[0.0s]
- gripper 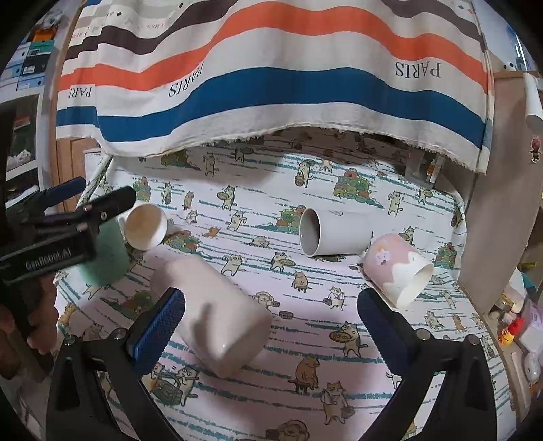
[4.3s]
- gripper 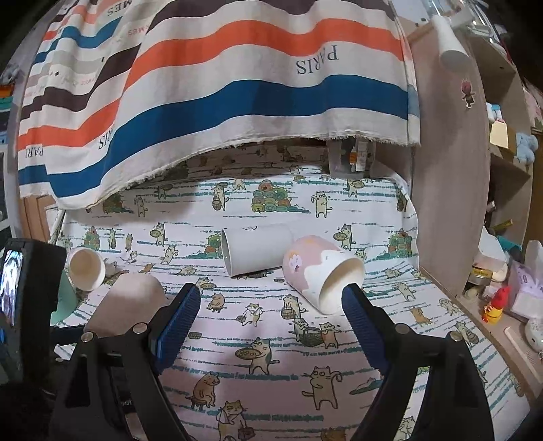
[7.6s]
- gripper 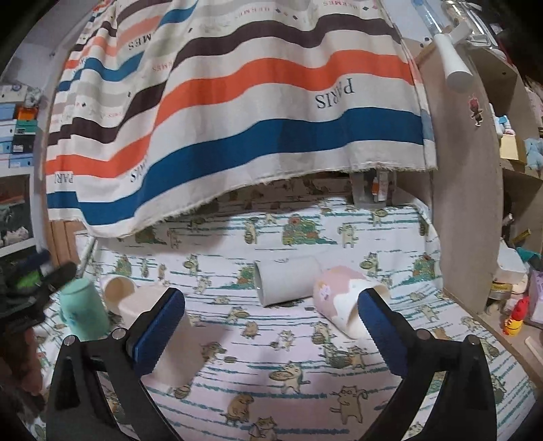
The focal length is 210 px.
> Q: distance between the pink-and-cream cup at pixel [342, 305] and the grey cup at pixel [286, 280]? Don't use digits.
twelve centimetres
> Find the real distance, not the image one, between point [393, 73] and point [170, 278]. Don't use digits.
sixty-eight centimetres
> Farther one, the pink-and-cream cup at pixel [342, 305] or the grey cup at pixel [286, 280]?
the grey cup
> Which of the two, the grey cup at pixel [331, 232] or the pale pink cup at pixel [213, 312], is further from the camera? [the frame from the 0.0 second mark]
the grey cup
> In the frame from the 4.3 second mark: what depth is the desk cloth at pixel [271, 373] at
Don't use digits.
sixteen centimetres
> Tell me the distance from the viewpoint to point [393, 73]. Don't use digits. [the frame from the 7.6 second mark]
twenty-eight centimetres
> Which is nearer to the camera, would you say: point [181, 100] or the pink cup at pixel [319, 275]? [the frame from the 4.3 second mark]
the pink cup at pixel [319, 275]
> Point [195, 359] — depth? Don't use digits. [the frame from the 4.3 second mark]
eighteen centimetres
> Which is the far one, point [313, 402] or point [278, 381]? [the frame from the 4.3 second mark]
point [278, 381]
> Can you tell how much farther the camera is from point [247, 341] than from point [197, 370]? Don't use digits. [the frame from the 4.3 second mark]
four centimetres
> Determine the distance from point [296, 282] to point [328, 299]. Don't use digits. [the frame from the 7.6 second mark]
eight centimetres
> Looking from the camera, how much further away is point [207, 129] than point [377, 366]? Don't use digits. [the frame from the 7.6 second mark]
seventeen centimetres
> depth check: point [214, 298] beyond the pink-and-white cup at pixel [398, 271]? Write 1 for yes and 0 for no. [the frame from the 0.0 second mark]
0
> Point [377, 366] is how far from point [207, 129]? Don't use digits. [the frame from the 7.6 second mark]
forty-six centimetres
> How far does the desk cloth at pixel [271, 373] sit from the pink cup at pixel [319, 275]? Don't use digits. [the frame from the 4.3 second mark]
twelve centimetres
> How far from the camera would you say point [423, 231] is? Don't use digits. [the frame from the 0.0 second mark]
thirty-six centimetres
